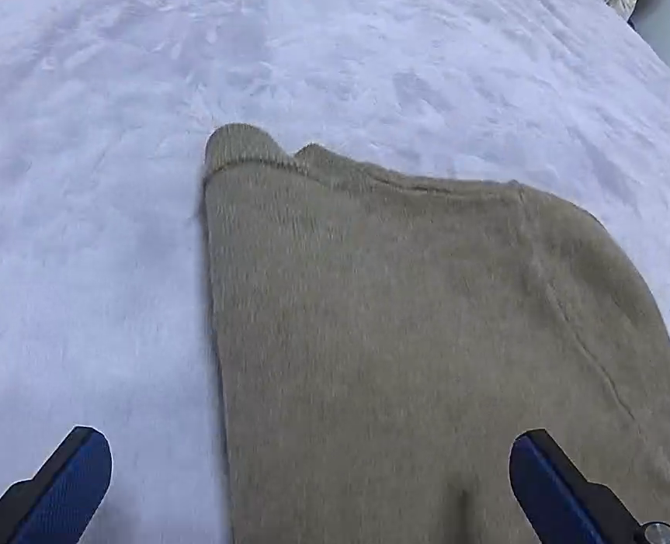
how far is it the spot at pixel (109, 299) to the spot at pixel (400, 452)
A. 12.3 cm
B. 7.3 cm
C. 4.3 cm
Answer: A
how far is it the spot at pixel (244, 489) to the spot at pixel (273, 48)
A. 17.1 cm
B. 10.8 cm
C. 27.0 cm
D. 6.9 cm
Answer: C
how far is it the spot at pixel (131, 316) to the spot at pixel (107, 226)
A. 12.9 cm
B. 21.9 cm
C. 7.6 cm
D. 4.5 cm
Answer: D
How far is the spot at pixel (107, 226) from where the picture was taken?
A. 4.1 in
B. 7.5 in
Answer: B
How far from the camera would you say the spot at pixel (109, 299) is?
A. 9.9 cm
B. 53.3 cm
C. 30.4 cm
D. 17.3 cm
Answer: D
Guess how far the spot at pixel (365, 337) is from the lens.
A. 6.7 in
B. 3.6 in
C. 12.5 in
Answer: A
